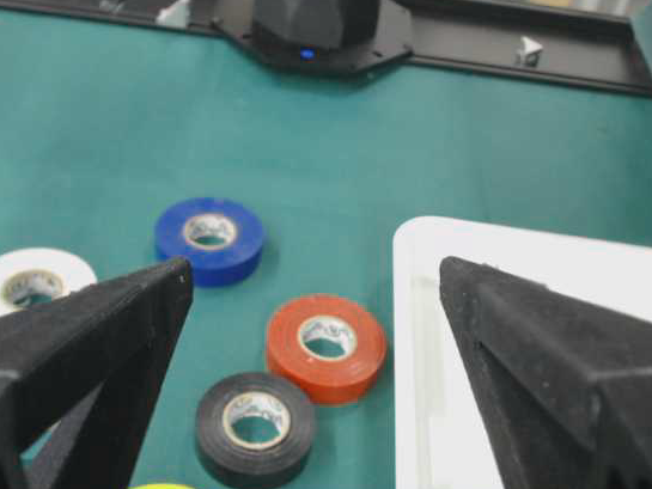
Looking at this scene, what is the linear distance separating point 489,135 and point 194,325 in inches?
13.54

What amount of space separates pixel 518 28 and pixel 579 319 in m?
0.812

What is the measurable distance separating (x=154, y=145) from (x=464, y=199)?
0.813ft

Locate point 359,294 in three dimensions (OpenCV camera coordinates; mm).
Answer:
(22, 34, 519)

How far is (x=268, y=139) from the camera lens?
0.639 metres

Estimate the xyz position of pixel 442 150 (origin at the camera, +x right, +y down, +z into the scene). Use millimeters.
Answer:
(99, -81, 663)

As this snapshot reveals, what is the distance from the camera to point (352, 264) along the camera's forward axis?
1.768ft

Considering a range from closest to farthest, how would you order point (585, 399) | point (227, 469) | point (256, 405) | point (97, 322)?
point (585, 399) < point (97, 322) < point (227, 469) < point (256, 405)

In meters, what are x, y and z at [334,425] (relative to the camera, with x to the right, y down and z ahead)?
(0.005, 0.102, 0.439)

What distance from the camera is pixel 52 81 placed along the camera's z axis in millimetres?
658

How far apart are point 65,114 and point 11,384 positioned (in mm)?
579

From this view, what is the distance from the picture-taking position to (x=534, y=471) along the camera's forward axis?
11.6 centimetres

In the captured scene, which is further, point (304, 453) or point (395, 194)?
point (395, 194)

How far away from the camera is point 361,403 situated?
453mm

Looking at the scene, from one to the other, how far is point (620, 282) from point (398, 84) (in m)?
0.303

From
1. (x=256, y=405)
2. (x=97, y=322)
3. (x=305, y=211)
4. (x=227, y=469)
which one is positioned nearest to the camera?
(x=97, y=322)

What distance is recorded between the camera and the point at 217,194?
0.577m

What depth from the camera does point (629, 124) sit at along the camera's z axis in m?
0.741

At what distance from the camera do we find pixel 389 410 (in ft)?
1.483

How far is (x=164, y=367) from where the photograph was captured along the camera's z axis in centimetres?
13.9

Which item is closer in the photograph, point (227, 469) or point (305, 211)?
point (227, 469)

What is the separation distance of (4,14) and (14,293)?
0.379m
